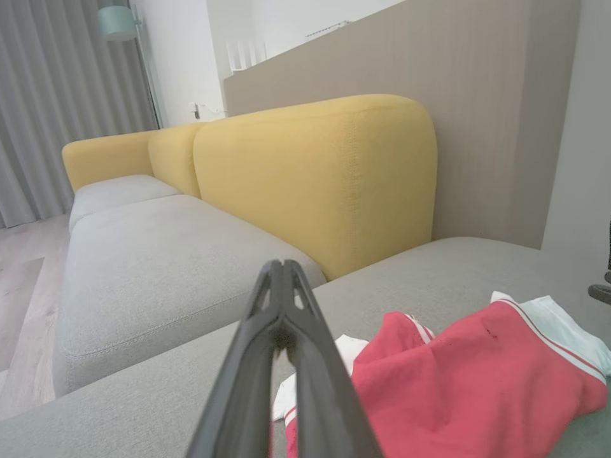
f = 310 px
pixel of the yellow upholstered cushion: <318, 172>
